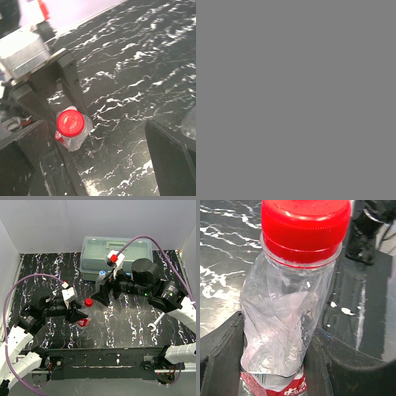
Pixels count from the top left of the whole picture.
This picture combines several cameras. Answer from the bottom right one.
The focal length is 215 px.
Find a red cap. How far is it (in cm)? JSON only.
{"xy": [302, 214], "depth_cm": 6.5}
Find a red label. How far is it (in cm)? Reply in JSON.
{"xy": [280, 390], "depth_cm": 12.5}
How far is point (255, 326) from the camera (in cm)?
10.9
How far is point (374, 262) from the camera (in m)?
0.492
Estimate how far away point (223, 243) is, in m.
0.455
